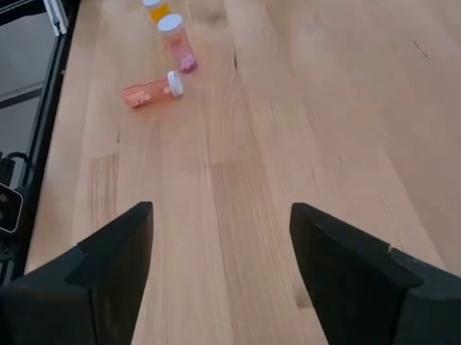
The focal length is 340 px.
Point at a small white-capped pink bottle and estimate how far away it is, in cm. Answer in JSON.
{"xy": [171, 23], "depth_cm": 34.0}
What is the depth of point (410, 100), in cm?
27.9
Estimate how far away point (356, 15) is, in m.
0.352
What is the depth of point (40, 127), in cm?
41.5
